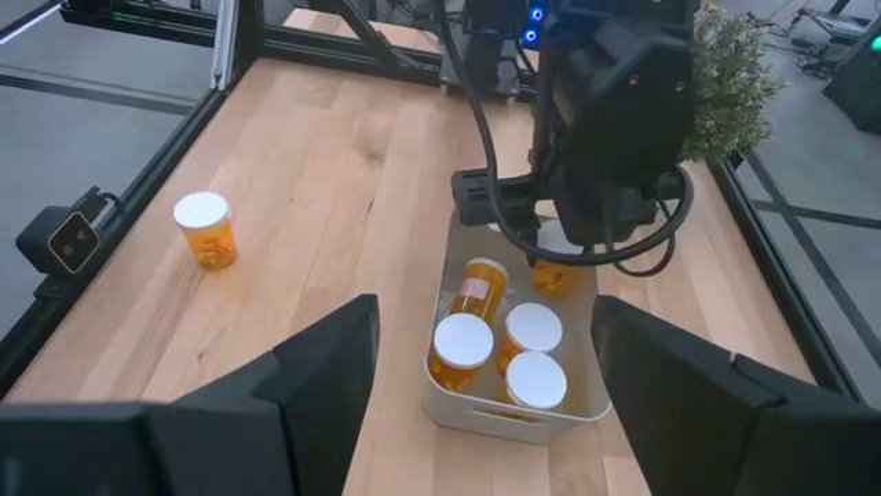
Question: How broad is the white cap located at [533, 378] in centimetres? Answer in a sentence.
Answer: The white cap located at [533, 378] is roughly 4.4 cm across.

